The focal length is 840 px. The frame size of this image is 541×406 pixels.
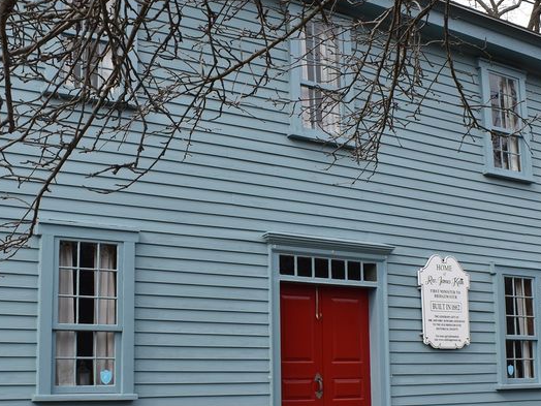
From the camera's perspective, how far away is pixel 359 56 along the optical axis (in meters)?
10.4

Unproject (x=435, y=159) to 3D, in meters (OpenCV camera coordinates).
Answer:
(2.06, -0.54, 10.66)

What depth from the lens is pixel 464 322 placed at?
10.4 meters

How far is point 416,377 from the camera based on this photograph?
976cm

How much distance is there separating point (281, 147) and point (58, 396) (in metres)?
3.63

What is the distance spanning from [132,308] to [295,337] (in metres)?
2.05

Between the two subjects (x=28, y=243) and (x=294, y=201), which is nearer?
(x=28, y=243)

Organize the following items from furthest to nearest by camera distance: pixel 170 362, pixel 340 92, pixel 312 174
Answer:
pixel 312 174
pixel 170 362
pixel 340 92

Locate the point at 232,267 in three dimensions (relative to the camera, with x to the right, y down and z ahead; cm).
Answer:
(-38, 65, 851)

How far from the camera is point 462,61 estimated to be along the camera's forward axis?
11458 millimetres

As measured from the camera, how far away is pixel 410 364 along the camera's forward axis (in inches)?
383

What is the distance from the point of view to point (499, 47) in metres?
11.5

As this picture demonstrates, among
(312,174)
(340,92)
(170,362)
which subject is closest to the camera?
(340,92)

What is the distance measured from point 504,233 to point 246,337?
450 centimetres

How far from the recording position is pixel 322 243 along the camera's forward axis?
362 inches

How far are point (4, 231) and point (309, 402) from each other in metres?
3.78

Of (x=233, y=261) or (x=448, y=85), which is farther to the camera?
(x=448, y=85)

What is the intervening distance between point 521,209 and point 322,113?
3598mm

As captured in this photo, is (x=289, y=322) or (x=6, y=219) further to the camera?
(x=289, y=322)

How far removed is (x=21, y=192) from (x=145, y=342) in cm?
178

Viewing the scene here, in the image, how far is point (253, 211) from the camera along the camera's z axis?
881 cm

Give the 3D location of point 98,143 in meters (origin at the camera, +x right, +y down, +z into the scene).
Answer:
(-1.68, -0.58, 8.21)

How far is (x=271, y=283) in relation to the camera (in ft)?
28.6
